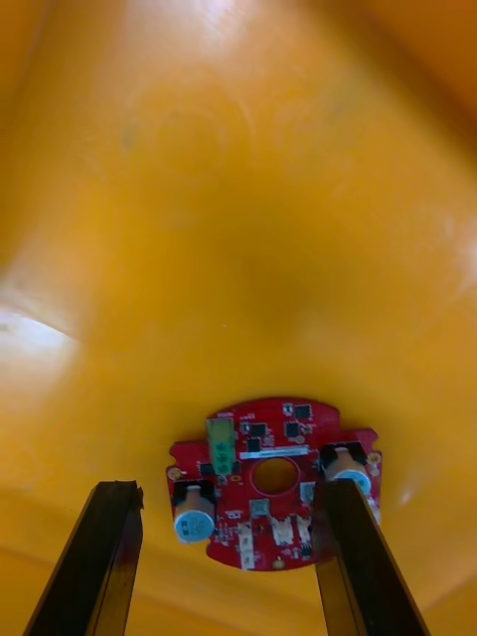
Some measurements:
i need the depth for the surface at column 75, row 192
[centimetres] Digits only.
12.1
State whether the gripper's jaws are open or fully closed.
Open
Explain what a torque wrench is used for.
A torque wrench is used to tighten bolts or nuts to a specific torque.
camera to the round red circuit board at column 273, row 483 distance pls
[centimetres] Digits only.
17.2
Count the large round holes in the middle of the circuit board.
One
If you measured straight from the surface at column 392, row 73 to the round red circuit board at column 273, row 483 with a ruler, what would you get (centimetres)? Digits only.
15.9
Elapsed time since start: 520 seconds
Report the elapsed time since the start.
The elapsed time is 520 seconds.
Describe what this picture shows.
A red circuit board with electronic components lies on a yellow-orange surface near the two dark jaws of a gripper.
